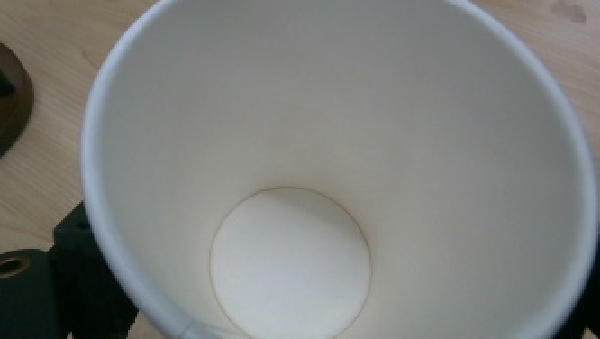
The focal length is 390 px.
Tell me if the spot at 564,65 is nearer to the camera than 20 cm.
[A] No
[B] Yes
[A] No
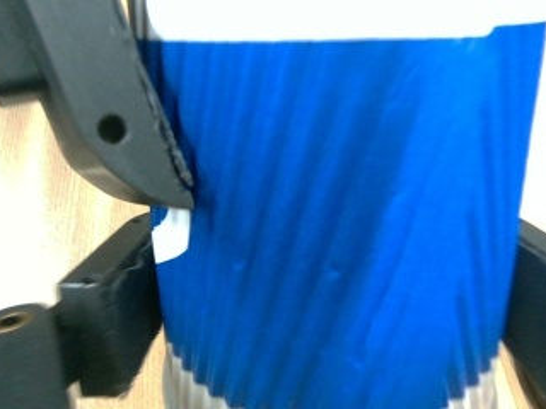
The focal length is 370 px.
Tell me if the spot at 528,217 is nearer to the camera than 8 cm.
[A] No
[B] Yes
[A] No
